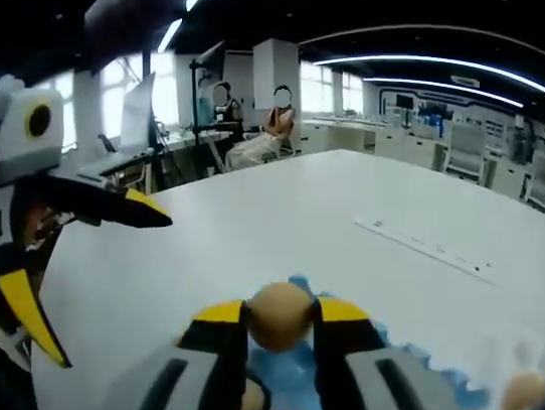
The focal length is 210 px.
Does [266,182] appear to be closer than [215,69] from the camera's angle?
Yes

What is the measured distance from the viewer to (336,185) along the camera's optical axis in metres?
0.53

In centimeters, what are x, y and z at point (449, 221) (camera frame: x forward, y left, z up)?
(32.9, -37.3, -3.6)

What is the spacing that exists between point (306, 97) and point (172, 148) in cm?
440.3

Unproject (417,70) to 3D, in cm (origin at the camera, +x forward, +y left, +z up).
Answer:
(415.8, -423.4, 398.3)

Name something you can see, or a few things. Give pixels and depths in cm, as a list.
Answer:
- blue tray (290, 368): 12.5 cm

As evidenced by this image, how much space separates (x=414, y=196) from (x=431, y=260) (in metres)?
0.26

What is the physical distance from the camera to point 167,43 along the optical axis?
2.84 meters

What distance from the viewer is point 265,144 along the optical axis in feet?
6.89

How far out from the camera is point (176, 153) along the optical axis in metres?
1.98

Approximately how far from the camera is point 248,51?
410.5 cm

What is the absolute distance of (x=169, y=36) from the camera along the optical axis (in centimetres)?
260.9

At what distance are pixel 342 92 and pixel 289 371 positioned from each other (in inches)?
274.20

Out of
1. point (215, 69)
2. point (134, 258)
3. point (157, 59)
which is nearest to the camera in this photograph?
point (134, 258)

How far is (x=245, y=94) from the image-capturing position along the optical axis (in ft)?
14.83

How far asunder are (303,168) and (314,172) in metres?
0.05

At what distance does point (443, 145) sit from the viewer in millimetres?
1664

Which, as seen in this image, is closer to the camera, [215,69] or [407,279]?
[407,279]
